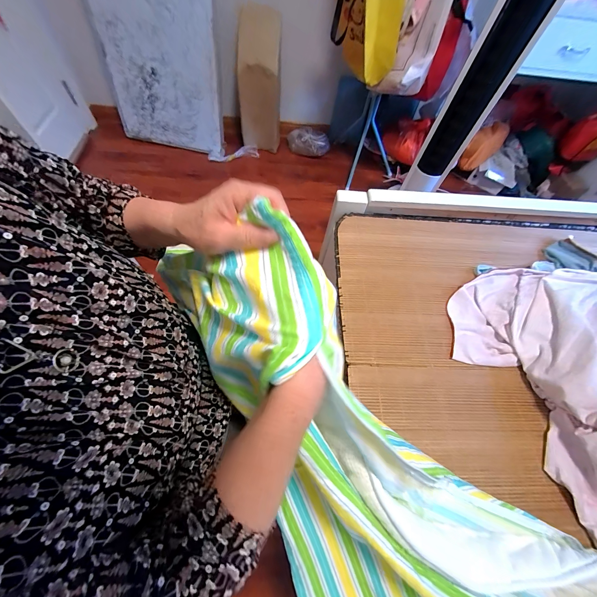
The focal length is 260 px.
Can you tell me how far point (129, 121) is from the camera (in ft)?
5.020

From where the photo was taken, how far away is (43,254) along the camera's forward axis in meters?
0.194

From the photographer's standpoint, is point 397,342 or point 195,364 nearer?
point 195,364

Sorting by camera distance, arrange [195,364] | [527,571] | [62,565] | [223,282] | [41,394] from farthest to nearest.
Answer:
[527,571] > [195,364] > [223,282] > [41,394] > [62,565]

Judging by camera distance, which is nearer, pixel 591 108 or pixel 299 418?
pixel 299 418

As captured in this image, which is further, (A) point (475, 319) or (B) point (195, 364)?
(A) point (475, 319)

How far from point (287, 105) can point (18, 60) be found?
1449 millimetres

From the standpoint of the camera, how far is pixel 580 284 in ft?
2.237

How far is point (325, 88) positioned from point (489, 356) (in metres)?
1.565

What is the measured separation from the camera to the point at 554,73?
3.472 feet

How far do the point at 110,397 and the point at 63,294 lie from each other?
94mm

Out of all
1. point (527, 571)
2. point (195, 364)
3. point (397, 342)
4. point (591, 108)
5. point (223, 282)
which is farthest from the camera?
point (591, 108)

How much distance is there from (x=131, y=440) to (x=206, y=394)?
6.59 inches

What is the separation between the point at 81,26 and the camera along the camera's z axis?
4.079 feet

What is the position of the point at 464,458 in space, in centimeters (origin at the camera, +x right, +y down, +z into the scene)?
(36.2, 34.8, 56.1)

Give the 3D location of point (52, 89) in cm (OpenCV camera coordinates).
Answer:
(-140.8, -119.7, 147.0)

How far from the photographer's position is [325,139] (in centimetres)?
154.6

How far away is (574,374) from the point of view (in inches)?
21.99

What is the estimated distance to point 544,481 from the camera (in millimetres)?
553

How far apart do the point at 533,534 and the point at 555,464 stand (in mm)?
212

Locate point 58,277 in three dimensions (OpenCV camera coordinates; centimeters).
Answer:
(-19.1, -1.6, 20.5)

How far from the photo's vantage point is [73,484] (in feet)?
0.560

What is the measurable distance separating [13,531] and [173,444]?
0.122 m
